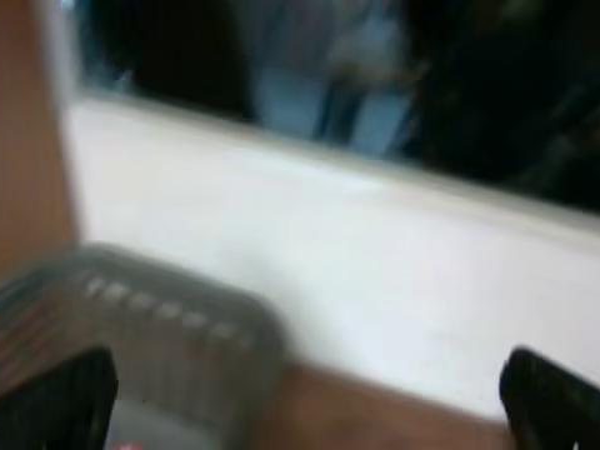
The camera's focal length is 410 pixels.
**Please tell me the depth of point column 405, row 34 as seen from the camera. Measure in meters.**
0.421

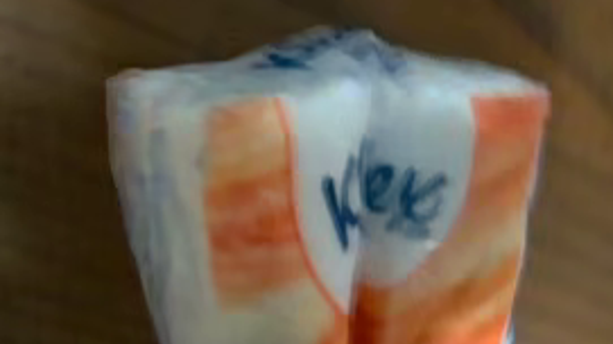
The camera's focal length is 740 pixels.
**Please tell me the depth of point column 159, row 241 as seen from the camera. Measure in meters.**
0.077

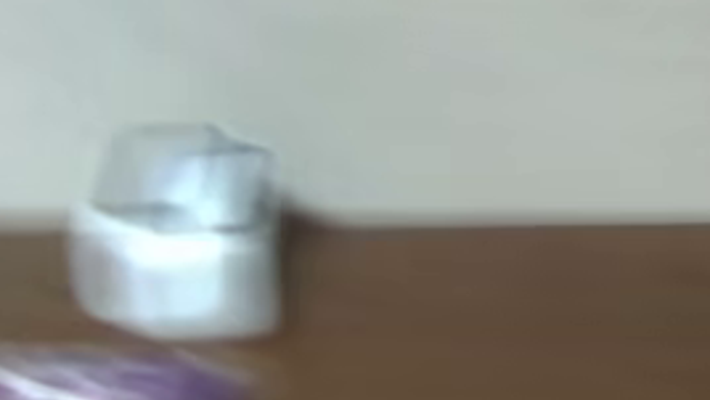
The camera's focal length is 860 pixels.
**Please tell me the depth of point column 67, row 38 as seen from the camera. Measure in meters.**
0.637

